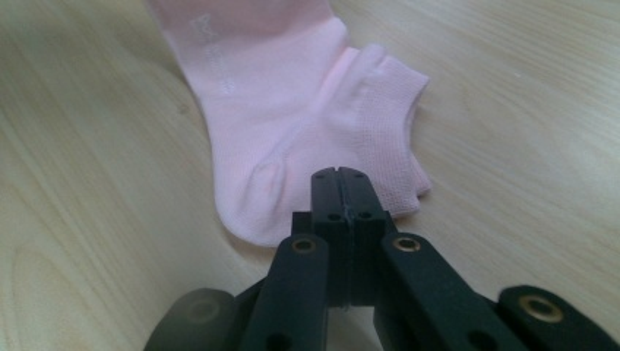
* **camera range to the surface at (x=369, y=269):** 6.9 centimeters.
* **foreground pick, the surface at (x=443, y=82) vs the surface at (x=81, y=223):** The surface at (x=81, y=223).
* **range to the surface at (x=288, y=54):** 15.2 centimeters.
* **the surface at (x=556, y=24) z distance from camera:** 17.3 centimeters.
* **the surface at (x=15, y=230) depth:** 12.0 centimeters.
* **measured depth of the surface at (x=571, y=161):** 12.6 centimeters.
